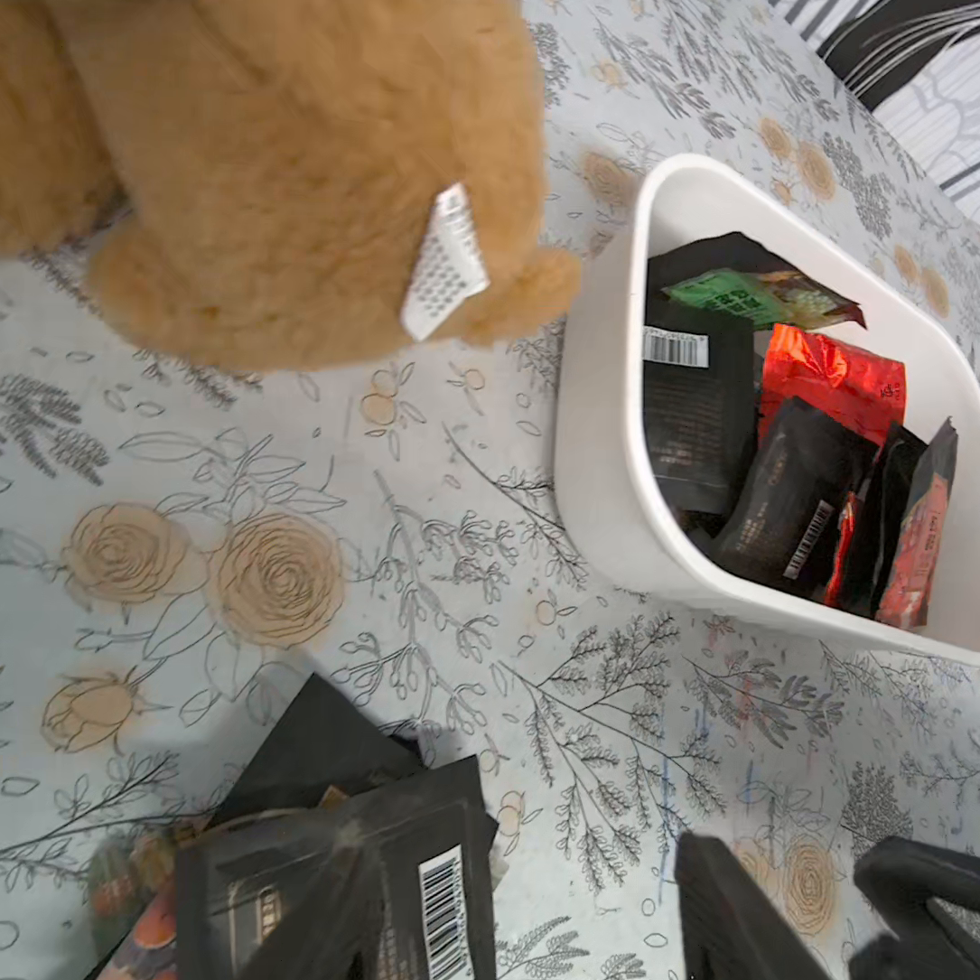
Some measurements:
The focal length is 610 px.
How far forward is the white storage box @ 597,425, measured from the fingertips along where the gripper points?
around 13.6 cm
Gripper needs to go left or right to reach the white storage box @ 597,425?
right
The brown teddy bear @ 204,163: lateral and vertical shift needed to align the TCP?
left by 6.4 cm / up by 9.3 cm
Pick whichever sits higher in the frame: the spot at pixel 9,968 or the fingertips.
the fingertips
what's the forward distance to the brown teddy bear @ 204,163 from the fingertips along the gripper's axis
around 8.0 cm
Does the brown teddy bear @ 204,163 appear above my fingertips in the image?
yes
